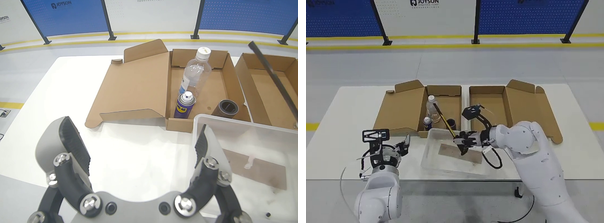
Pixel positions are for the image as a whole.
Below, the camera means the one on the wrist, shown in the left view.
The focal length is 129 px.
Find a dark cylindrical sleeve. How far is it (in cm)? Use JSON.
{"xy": [227, 108], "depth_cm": 34.7}
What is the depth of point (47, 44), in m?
2.563
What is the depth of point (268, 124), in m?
0.309
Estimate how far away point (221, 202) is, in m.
0.075
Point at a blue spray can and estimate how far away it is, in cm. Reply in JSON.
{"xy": [184, 105], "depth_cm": 32.0}
